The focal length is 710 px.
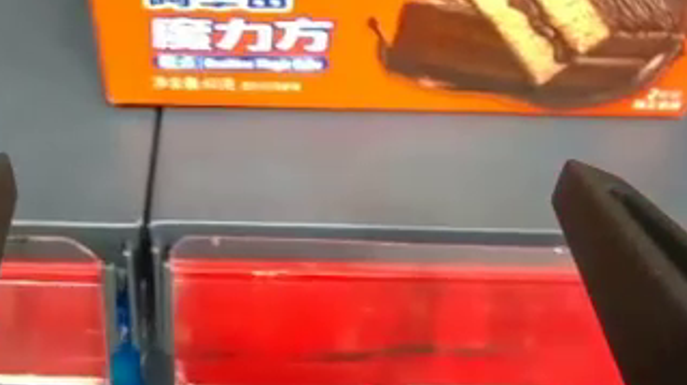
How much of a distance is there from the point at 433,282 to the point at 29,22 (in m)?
0.158

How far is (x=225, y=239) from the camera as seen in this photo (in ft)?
0.622

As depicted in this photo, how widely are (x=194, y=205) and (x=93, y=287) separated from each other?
3.6 centimetres

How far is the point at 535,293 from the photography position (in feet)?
0.652

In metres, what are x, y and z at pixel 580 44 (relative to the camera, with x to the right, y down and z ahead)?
(0.066, -0.042, 0.211)

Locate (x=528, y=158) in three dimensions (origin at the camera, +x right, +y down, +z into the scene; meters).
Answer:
(0.054, -0.010, 0.221)

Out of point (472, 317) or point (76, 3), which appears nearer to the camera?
point (472, 317)

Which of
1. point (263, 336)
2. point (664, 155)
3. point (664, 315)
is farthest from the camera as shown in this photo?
point (664, 155)

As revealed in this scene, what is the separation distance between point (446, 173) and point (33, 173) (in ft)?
0.396

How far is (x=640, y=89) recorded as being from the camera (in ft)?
0.743

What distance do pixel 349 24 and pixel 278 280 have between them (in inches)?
2.90

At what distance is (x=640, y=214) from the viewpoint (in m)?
0.113

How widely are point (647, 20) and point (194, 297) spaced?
0.145 metres

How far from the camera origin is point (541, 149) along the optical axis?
0.223 metres

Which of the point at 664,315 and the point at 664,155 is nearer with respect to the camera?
the point at 664,315

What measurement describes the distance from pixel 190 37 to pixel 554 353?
0.447 feet

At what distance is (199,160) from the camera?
205 mm

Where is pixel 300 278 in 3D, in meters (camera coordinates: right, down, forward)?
(-0.012, 0.023, 0.187)

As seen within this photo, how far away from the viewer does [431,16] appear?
199mm

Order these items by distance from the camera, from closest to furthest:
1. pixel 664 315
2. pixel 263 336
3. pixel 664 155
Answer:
pixel 664 315 → pixel 263 336 → pixel 664 155

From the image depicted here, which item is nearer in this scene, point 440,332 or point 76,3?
point 440,332

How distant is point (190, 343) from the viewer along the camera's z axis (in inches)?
7.46

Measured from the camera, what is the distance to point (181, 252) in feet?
0.606
